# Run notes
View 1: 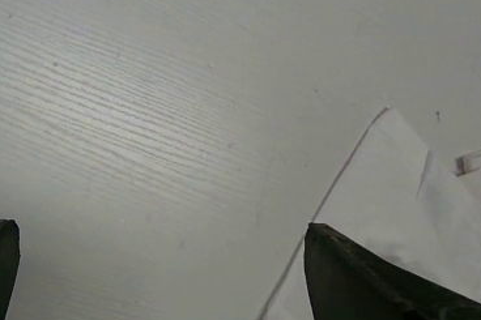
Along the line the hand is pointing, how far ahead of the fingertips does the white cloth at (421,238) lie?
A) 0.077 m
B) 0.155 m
B
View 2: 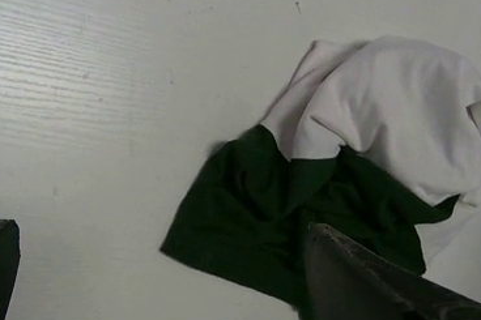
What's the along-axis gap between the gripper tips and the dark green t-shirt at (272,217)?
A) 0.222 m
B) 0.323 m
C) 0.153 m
C
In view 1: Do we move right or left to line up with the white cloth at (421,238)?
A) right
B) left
A
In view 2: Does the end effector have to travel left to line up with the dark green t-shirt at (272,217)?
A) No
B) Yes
A
